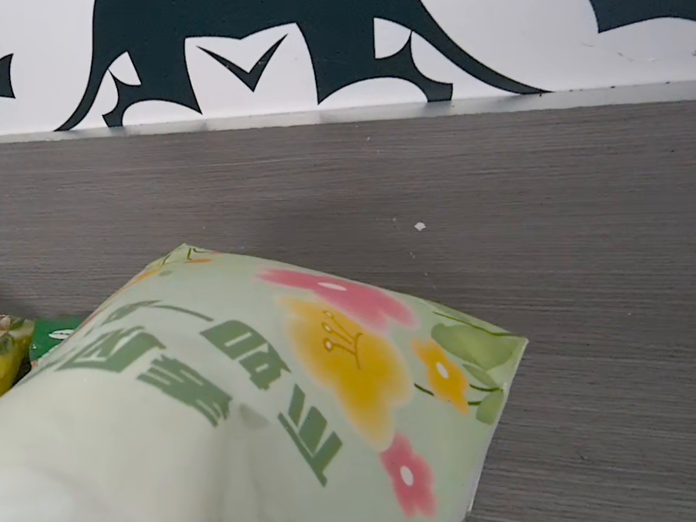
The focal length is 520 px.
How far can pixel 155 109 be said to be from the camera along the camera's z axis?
53.8 cm

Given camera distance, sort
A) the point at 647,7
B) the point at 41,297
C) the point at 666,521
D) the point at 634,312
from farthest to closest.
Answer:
the point at 647,7, the point at 41,297, the point at 634,312, the point at 666,521

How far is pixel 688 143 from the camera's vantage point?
44.8 centimetres

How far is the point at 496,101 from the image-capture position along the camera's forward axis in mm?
507

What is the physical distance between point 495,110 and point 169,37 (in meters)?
0.29

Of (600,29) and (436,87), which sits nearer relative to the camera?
(600,29)

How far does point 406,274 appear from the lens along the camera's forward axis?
0.41 meters

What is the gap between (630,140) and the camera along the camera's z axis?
1.493 feet

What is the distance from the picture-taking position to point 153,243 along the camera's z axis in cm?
44.6

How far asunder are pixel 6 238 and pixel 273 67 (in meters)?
0.31

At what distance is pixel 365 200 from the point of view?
448 mm

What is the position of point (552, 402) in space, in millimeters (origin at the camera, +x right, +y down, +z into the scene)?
(119, 83, 358)

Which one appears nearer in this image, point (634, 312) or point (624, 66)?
point (634, 312)

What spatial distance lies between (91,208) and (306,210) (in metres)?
0.21

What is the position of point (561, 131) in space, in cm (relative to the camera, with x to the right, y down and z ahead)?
(15.5, -9.2, 46.4)

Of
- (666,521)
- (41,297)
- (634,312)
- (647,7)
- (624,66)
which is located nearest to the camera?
(666,521)

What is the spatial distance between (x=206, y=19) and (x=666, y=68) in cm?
37.2

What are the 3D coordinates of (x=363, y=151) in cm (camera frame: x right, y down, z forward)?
(0.7, -8.7, 47.4)

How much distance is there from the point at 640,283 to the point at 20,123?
0.62 meters

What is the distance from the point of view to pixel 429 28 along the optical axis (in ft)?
1.53

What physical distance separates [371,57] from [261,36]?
0.324 ft

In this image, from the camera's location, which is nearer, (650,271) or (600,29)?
(650,271)

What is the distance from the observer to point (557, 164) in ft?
1.47
